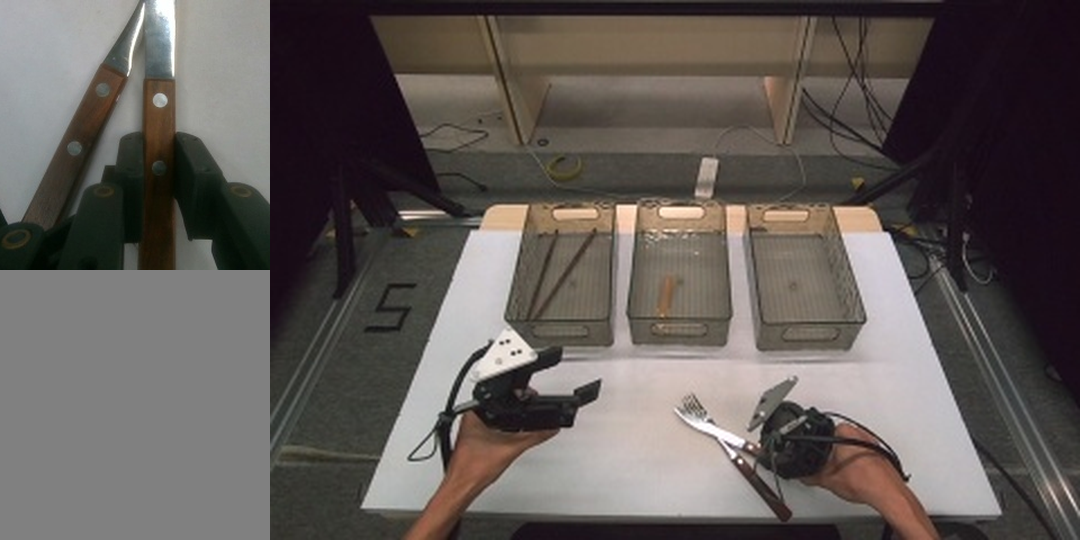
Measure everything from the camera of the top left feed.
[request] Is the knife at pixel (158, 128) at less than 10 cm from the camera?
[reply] Yep
